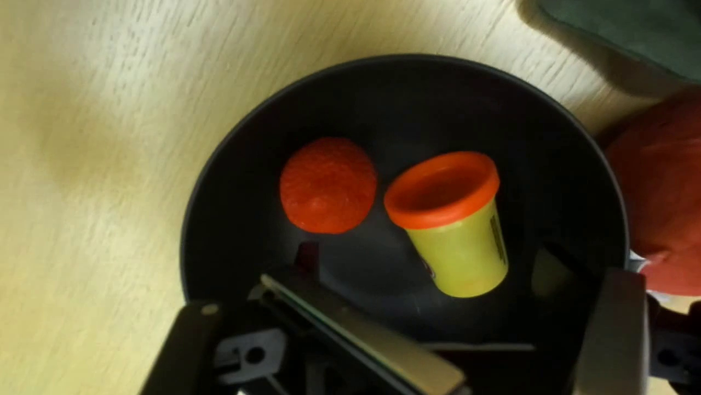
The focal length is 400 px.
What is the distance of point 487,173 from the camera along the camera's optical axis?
0.556 ft

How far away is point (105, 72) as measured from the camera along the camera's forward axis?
193 millimetres

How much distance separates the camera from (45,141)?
0.679 feet

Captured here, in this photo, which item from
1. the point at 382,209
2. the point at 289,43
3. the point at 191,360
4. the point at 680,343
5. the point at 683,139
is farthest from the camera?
the point at 382,209

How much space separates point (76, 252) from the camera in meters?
0.23

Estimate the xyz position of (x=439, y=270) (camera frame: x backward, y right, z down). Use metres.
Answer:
(-0.190, 0.041, 0.034)

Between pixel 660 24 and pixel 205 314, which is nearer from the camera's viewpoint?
pixel 205 314

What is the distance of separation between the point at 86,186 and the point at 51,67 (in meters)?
0.06

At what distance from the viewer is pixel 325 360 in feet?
0.30

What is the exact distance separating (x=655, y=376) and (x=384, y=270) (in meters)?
0.15

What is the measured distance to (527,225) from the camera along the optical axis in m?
0.20

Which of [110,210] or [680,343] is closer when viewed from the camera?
[680,343]

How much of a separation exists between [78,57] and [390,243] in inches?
7.06

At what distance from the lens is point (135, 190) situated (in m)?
0.21

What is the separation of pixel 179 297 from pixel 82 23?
0.493 ft

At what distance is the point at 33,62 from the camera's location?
19.3cm

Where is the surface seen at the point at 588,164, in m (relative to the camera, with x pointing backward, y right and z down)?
(-0.149, 0.087, -0.013)

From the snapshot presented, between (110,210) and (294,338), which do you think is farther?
(110,210)

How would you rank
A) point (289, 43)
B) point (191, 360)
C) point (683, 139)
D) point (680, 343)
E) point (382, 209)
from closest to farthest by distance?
point (191, 360), point (680, 343), point (683, 139), point (289, 43), point (382, 209)

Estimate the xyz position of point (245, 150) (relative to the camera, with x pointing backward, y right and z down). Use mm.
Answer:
(-153, -41, -19)

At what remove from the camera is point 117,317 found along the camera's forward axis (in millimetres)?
245

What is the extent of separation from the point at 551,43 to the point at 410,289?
14.2 centimetres

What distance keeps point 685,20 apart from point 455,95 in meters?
0.09
